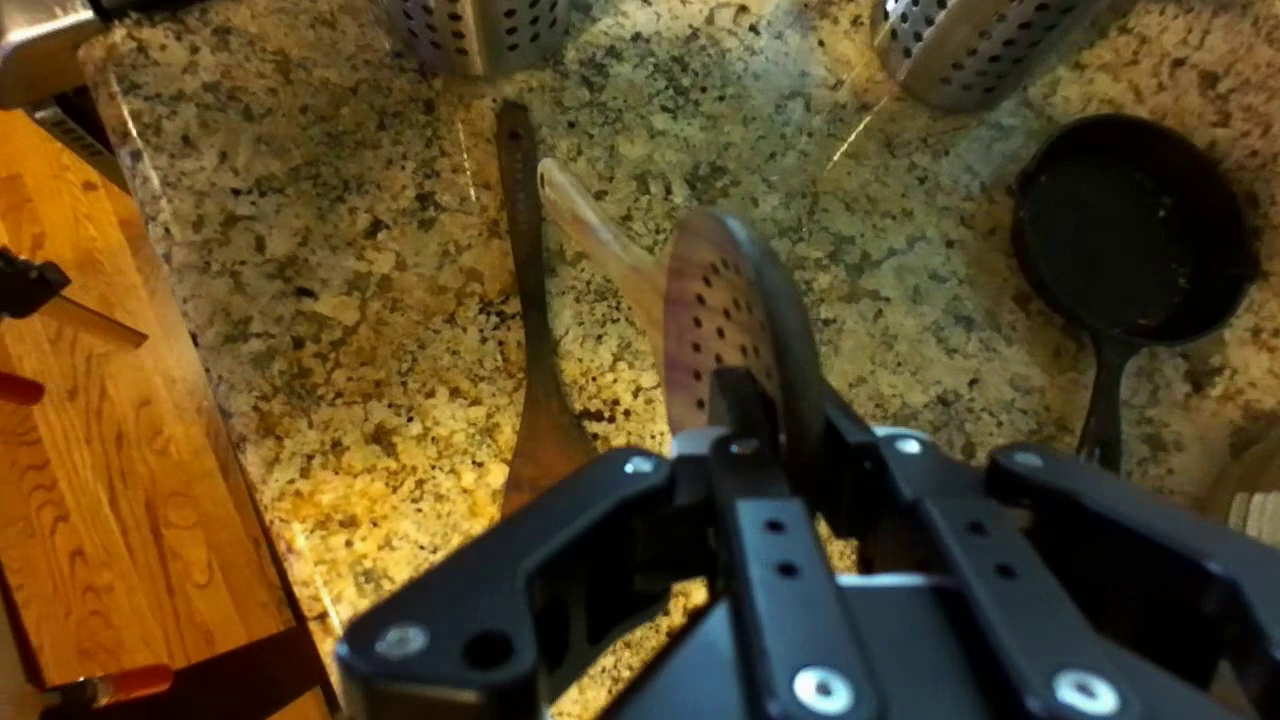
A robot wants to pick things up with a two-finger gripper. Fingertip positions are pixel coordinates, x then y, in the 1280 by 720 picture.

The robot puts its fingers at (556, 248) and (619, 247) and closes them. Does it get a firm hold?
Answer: Yes

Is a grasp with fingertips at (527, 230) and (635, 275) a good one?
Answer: Yes

